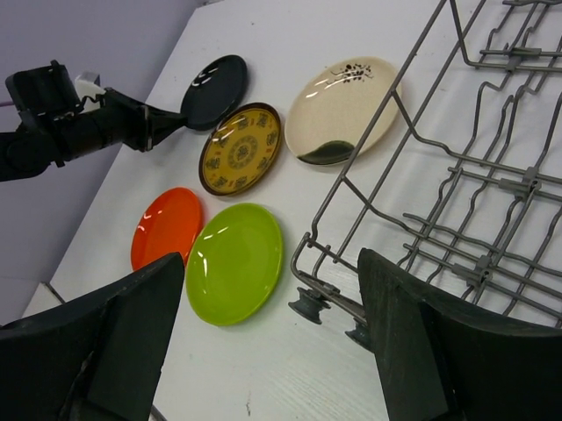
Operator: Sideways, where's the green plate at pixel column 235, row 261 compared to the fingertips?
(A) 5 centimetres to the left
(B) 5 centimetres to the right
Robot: A
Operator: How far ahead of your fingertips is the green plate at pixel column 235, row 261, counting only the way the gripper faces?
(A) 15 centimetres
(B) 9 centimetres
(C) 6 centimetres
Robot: A
